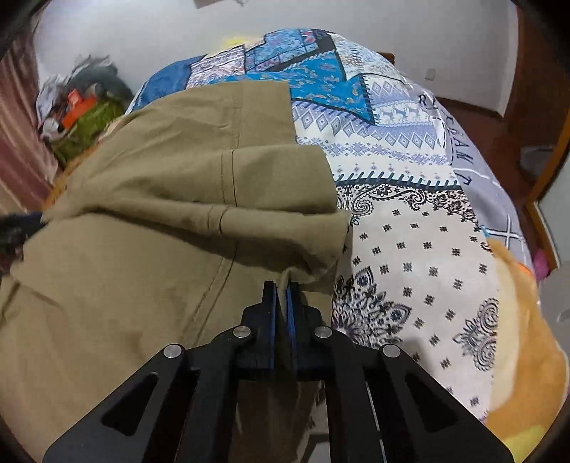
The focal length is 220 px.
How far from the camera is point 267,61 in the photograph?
15.87 inches

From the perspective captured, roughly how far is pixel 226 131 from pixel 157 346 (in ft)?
0.624

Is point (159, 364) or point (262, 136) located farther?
point (262, 136)

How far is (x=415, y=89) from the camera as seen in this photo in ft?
0.803

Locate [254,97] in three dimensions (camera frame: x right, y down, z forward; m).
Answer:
(-0.028, -0.162, 0.220)

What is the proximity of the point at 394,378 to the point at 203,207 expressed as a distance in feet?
0.432

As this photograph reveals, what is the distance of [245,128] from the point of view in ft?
0.656

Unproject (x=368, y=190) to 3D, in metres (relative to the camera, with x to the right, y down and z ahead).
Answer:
(0.082, -0.042, 0.187)

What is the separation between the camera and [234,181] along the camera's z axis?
0.453 feet

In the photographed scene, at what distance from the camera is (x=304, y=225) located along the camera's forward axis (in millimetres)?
122

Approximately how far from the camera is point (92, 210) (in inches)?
5.28

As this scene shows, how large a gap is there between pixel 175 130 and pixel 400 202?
0.213 meters

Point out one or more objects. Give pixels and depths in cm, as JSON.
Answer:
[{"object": "patchwork quilt-covered bed", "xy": [410, 199], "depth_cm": 16.5}]

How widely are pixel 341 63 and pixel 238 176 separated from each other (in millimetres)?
358

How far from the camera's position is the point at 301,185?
0.444 feet

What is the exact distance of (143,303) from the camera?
111 mm

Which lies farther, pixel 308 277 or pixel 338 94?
pixel 338 94

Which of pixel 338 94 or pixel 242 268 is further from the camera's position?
pixel 338 94
